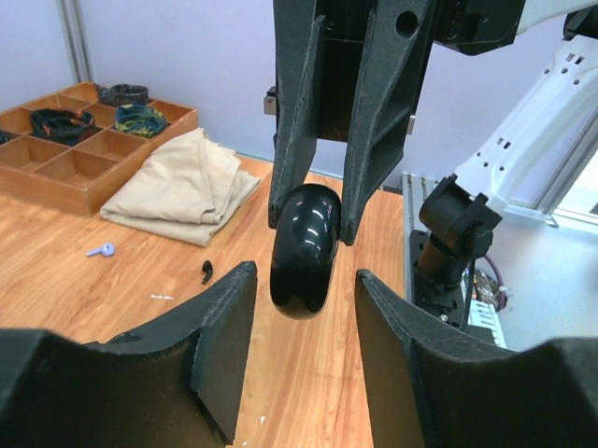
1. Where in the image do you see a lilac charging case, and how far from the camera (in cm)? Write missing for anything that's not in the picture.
missing
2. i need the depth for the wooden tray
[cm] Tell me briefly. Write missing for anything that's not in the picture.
The camera sees the wooden tray at a depth of 50.7 centimetres.
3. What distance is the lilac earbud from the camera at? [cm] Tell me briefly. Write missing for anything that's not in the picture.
The lilac earbud appears at a camera distance of 46.9 centimetres.
